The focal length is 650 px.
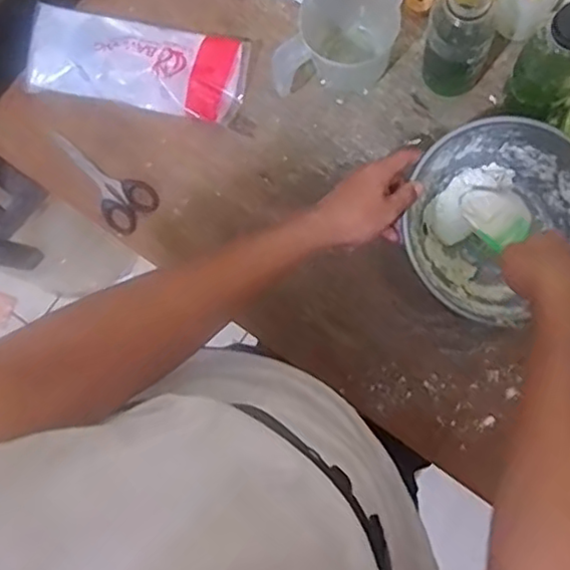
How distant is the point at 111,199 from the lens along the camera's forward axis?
2.479 ft

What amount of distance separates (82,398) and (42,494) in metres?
0.094

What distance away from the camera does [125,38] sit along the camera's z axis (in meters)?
0.727

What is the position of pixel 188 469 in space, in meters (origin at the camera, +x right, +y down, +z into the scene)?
(-0.052, 0.100, 0.386)

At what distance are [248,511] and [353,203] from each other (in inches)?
10.78

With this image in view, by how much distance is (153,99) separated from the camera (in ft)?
2.412

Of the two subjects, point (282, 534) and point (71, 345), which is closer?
point (282, 534)

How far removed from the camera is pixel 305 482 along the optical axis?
42.8 centimetres

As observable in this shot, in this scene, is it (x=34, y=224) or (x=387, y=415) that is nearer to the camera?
(x=387, y=415)

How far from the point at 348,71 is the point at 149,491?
0.524m

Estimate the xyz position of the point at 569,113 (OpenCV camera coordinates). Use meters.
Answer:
(0.299, -0.178, 0.639)

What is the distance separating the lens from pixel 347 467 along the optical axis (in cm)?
49.0

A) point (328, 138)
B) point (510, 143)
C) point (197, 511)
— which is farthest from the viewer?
point (328, 138)

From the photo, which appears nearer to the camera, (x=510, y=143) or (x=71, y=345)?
(x=71, y=345)

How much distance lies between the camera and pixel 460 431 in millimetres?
685

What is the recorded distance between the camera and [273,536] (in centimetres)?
37.7

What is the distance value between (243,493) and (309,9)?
54.5 cm

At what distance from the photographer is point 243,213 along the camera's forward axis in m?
0.724

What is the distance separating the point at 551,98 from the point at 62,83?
1.788 feet

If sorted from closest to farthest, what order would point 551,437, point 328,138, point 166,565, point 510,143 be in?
1. point 166,565
2. point 551,437
3. point 510,143
4. point 328,138

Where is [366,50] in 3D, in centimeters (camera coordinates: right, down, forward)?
(9.5, -27.2, 72.2)

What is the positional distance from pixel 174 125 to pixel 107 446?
1.462 ft

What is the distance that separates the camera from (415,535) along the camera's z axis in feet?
1.861
